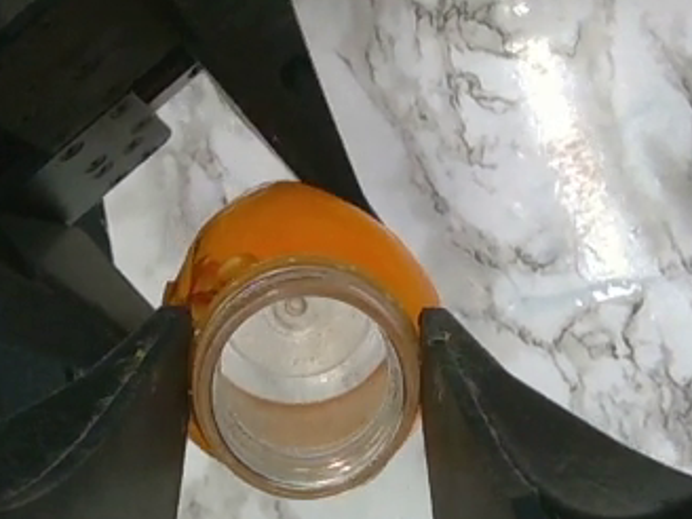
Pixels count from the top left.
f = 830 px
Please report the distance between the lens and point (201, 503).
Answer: 0.404 metres
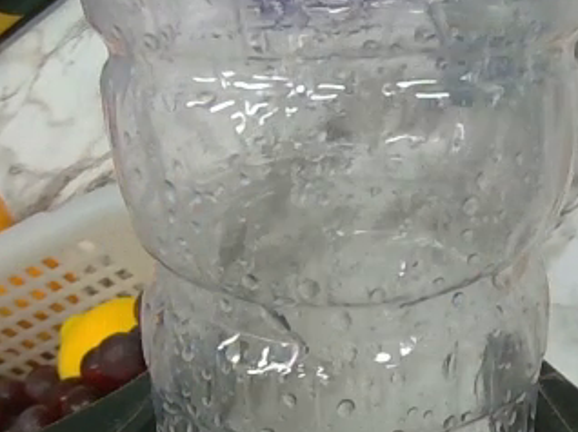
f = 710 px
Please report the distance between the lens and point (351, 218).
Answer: 0.085 metres
